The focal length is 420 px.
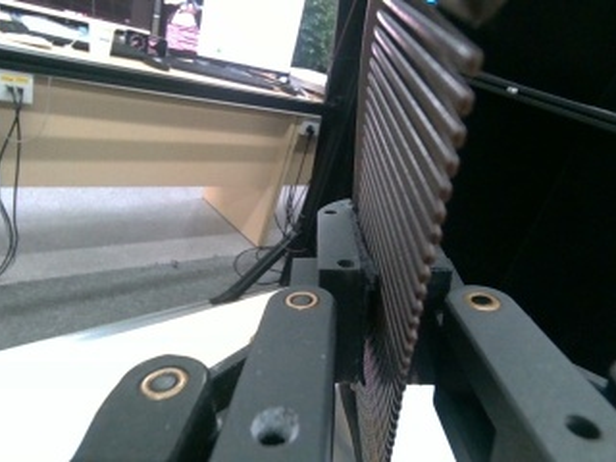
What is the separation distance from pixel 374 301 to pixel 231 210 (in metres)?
2.12

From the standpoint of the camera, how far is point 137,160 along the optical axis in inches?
59.86

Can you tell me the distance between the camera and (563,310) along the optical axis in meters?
1.09

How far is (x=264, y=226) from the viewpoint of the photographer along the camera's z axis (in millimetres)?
2036

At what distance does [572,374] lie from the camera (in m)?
0.06

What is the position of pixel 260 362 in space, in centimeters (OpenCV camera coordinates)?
(-0.7, 1.9, 6.1)

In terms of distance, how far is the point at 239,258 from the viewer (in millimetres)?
1935

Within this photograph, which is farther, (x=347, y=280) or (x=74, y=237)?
(x=74, y=237)

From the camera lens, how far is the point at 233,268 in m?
1.86

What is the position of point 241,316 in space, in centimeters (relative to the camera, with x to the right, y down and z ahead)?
(-8.5, 11.0, 54.2)

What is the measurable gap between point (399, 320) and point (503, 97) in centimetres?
125.3

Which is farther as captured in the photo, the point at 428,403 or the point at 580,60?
the point at 580,60

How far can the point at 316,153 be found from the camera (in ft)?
5.14

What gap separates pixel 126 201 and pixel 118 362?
188.1 centimetres

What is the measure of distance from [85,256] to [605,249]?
5.705 ft

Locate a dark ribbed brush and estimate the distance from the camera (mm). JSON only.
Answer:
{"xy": [407, 193], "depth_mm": 68}

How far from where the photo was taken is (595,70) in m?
1.01
